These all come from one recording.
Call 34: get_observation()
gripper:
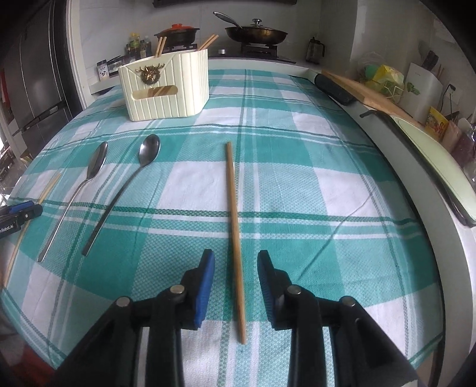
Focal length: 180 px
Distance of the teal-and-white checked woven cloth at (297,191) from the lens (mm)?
Close to 193 millimeters.
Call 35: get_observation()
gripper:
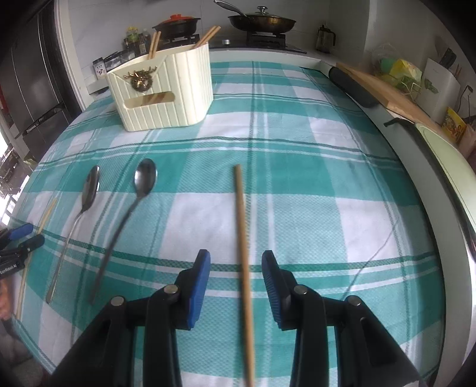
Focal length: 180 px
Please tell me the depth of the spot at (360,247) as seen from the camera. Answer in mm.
About 152 millimeters from the camera.
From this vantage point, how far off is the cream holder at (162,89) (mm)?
213 millimeters or so.
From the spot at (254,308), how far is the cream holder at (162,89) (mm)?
Around 292 millimeters.
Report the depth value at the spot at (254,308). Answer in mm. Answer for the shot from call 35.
Looks like 130 millimeters.
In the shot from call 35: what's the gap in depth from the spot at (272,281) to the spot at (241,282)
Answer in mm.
63 millimeters, approximately.
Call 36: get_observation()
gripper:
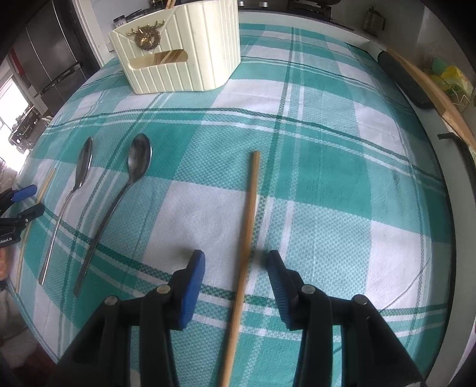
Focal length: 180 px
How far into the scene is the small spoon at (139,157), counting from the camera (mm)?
150 millimeters, roughly.
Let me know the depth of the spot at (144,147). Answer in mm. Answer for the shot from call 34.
Approximately 223 millimeters.
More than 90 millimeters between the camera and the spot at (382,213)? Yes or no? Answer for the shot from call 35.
yes
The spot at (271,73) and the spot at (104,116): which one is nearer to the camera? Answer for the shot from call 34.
Going with the spot at (104,116).
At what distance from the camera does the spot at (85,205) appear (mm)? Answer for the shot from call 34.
174 millimeters or so.
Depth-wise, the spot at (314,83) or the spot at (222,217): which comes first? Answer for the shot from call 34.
Going with the spot at (222,217).
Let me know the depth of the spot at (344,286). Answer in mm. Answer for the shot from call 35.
I'd estimate 132 millimeters.
